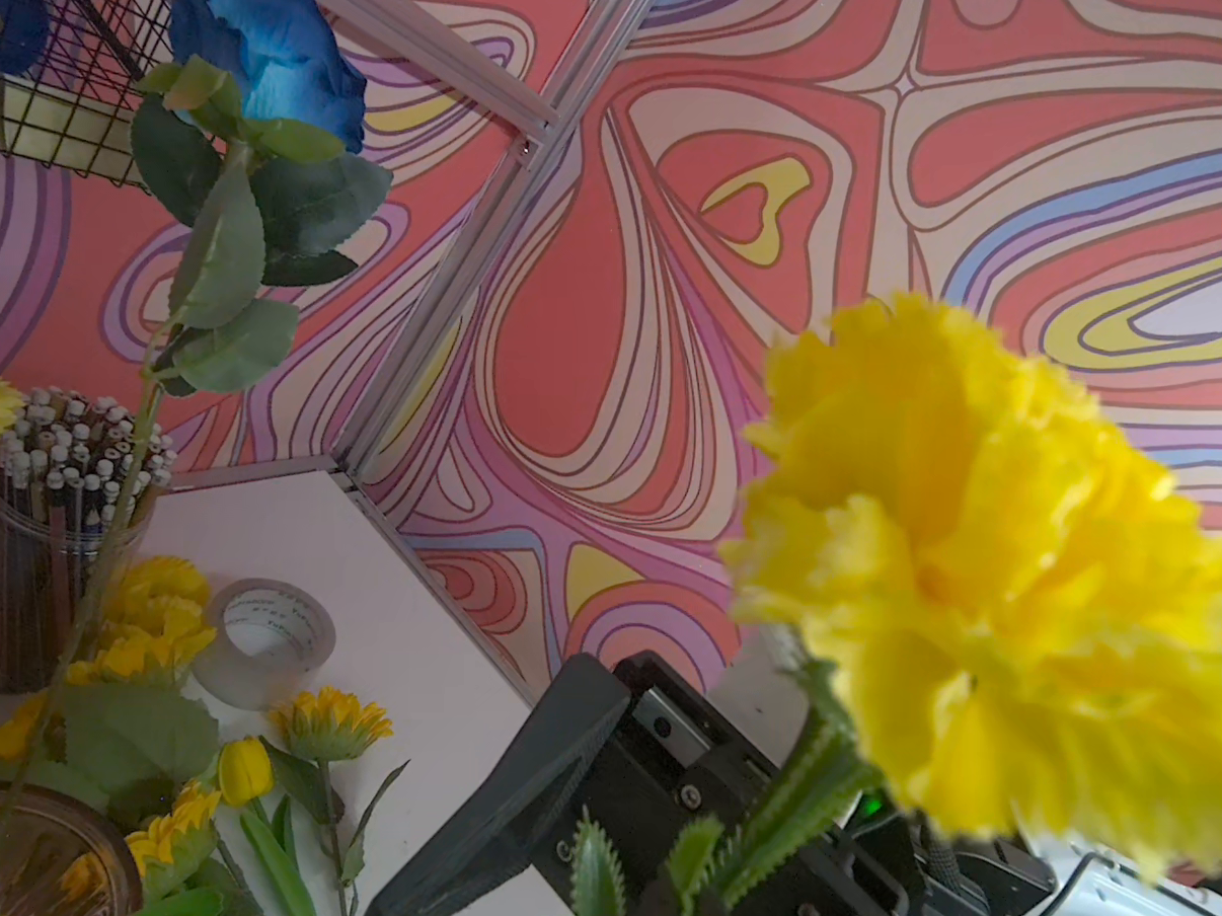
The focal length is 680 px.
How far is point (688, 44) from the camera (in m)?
0.660
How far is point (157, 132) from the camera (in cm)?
23.5
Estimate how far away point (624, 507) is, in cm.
76.9
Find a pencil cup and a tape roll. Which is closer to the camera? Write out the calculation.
Pencil cup: pixel (45, 532), depth ≈ 39.8 cm
Tape roll: pixel (272, 635), depth ≈ 61.0 cm
Comparison: 39.8 < 61.0
Closer to the camera: pencil cup
